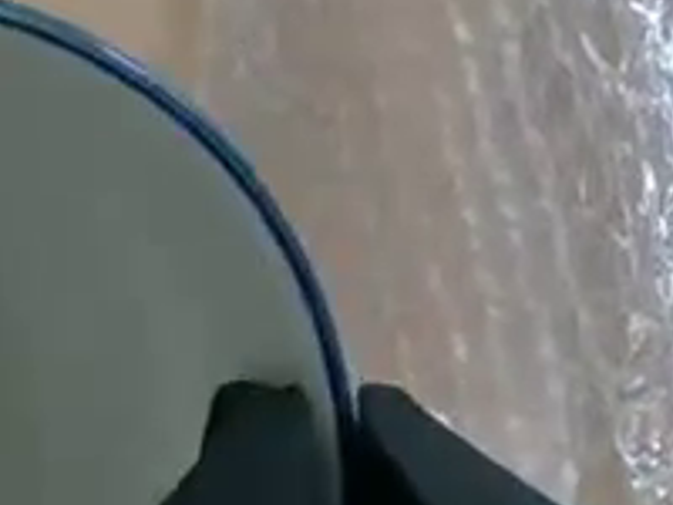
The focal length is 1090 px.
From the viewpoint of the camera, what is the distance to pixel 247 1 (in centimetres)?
16.1

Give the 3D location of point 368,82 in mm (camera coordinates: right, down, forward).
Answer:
(4, -25, 161)

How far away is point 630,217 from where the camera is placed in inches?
6.34

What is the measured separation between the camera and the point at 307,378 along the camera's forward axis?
0.324 feet

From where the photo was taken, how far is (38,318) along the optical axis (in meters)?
0.111

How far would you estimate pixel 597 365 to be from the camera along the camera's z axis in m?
0.162

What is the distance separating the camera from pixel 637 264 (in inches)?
6.36

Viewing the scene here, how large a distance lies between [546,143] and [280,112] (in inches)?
1.53

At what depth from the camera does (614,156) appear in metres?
0.161

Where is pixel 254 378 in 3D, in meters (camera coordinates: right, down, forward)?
(-0.008, 0.012, 0.102)

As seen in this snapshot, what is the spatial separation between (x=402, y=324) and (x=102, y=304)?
0.210ft

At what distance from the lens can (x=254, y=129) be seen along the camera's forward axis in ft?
0.530

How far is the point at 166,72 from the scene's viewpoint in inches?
6.37

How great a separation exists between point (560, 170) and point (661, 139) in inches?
0.58

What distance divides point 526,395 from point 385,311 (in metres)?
0.024

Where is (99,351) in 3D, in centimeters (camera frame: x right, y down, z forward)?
(-2.4, 1.0, 11.0)
